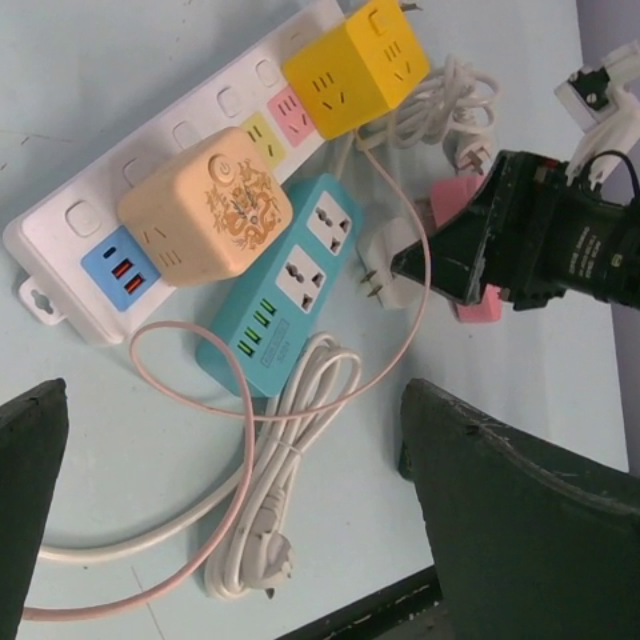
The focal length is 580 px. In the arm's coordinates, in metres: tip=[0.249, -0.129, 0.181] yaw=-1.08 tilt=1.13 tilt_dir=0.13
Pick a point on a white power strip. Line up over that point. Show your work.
White power strip: pixel (52, 236)
Where the gripper would land: (31, 397)
Offset right in the picture ≈ -0.004 m
Offset up in the picture ≈ 0.076 m
Picture right, in the arm's axes = (cos(yaw), sin(yaw)) = (cos(-1.08), sin(-1.08)) = (0.471, -0.882)
Picture up, in the arm's axes = (-sin(yaw), cos(yaw)) = (0.882, 0.471)
Move = offset right × picture right + offset up × picture up = -0.004 × (0.471, -0.882) + 0.076 × (0.882, 0.471) = (0.065, 0.039) m
Goal = tip + move = (0.249, -0.129) + (0.065, 0.039) = (0.314, -0.090) m
Length of the move = √(0.065² + 0.039²) = 0.076 m
Lined up before moving (within 0.02 m)? 0.076 ≥ 0.02, so no
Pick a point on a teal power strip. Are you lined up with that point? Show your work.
Teal power strip: pixel (264, 320)
Where the gripper would land: (31, 397)
Offset right in the picture ≈ 0.129 m
Offset up in the picture ≈ 0.046 m
Picture right, in the arm's axes = (cos(yaw), sin(yaw)) = (cos(-1.08), sin(-1.08)) = (0.471, -0.882)
Picture up, in the arm's axes = (-sin(yaw), cos(yaw)) = (0.882, 0.471)
Move = offset right × picture right + offset up × picture up = 0.129 × (0.471, -0.882) + 0.046 × (0.882, 0.471) = (0.101, -0.092) m
Goal = tip + move = (0.249, -0.129) + (0.101, -0.092) = (0.350, -0.221) m
Length of the move = √(0.101² + (-0.092)²) = 0.137 m
Lined up (within 0.02 m)? 0.137 ≥ 0.02, so no
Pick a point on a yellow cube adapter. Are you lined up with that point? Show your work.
Yellow cube adapter: pixel (354, 74)
Where the gripper would land: (31, 397)
Offset right in the picture ≈ 0.159 m
Offset up in the picture ≈ 0.193 m
Picture right, in the arm's axes = (cos(yaw), sin(yaw)) = (cos(-1.08), sin(-1.08)) = (0.471, -0.882)
Picture up, in the arm's axes = (-sin(yaw), cos(yaw)) = (0.882, 0.471)
Move = offset right × picture right + offset up × picture up = 0.159 × (0.471, -0.882) + 0.193 × (0.882, 0.471) = (0.245, -0.049) m
Goal = tip + move = (0.249, -0.129) + (0.245, -0.049) = (0.494, -0.178) m
Length of the move = √(0.245² + (-0.049)²) = 0.250 m
Lined up (within 0.02 m)? 0.250 ≥ 0.02, so no
